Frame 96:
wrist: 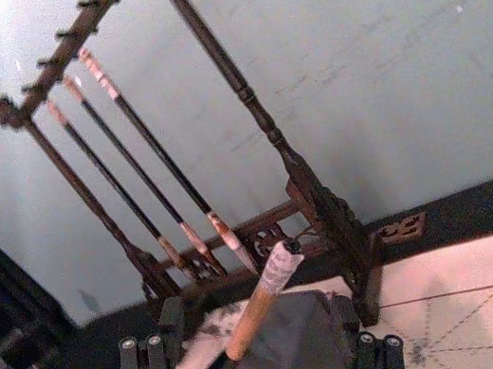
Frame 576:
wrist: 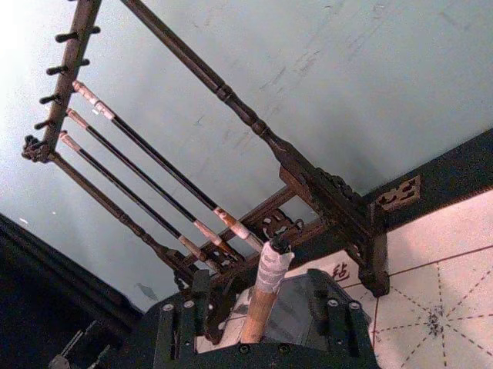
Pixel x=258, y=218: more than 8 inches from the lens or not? yes
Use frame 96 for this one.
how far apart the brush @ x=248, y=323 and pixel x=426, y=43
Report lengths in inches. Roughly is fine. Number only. 11
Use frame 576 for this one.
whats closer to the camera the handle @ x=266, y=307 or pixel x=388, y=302 handle @ x=266, y=307
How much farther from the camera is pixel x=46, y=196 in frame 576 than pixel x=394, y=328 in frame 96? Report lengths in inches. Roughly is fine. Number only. 18
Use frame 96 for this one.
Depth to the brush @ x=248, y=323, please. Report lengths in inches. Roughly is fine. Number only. 9
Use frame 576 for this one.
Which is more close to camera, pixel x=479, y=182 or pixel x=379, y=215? pixel x=479, y=182
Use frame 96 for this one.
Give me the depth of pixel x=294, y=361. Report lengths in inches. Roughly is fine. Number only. 9
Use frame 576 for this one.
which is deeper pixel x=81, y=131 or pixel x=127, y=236 pixel x=127, y=236
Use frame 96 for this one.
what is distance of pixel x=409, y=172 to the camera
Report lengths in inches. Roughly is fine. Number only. 15
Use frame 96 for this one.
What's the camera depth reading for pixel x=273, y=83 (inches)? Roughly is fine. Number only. 16
